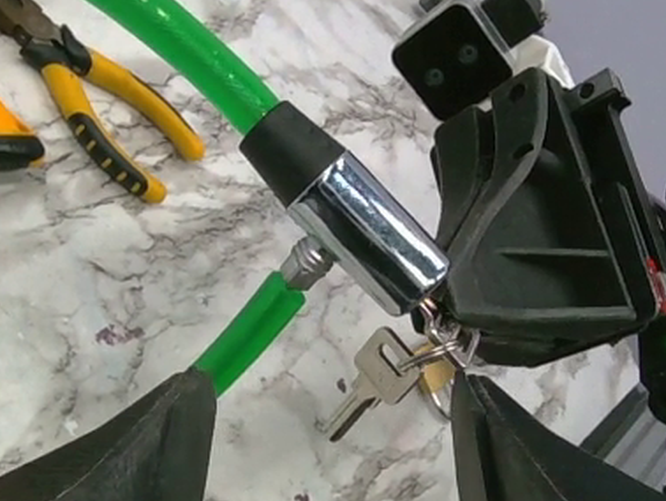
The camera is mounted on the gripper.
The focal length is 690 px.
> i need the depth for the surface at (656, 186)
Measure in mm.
Its depth is about 737 mm.
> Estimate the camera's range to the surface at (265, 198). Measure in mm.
Looks like 442 mm.
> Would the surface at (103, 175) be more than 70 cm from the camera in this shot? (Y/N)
N
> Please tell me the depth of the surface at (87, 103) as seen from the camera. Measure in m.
Depth: 0.358 m.
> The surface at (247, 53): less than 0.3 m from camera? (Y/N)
N
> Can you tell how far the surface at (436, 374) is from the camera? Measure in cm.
47.2 cm or so.
